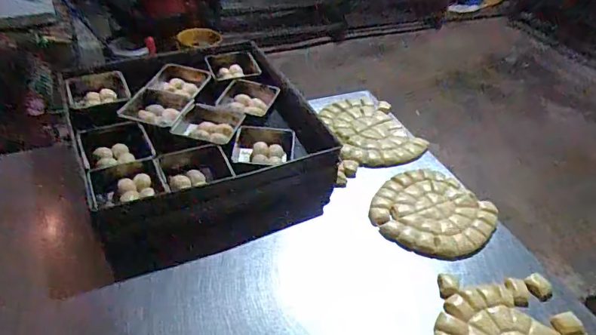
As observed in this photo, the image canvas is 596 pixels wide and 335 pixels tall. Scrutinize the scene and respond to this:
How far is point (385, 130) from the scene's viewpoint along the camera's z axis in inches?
41.18

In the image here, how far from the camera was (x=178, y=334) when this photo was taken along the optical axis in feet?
2.11

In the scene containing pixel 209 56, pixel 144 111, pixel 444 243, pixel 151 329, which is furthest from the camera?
pixel 209 56

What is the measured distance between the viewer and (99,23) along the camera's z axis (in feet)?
7.84

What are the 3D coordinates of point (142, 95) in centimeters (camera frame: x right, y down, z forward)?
(-32.5, -15.1, 93.7)

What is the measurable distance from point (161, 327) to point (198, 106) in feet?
1.50

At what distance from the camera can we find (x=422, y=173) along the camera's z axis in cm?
92.3

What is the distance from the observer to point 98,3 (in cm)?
244.8

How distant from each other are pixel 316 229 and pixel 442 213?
9.42 inches

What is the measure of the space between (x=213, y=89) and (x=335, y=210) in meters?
0.40

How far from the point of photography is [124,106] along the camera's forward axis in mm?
898

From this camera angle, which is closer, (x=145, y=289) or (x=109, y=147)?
(x=145, y=289)

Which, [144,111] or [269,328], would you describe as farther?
[144,111]

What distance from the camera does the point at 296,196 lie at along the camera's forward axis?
2.650ft

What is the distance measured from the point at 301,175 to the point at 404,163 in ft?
0.91

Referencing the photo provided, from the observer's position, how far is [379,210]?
0.84m

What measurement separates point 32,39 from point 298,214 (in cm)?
132.0

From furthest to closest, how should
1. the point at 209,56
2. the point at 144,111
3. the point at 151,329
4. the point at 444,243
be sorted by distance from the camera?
the point at 209,56, the point at 144,111, the point at 444,243, the point at 151,329

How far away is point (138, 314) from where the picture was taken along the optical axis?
660 millimetres

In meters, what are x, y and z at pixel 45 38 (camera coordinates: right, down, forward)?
(-0.887, -0.455, 1.570)

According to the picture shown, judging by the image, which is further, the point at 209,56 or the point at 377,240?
the point at 209,56

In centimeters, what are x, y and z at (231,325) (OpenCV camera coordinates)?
(-9.7, 23.3, 65.8)

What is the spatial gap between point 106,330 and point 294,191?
14.46 inches
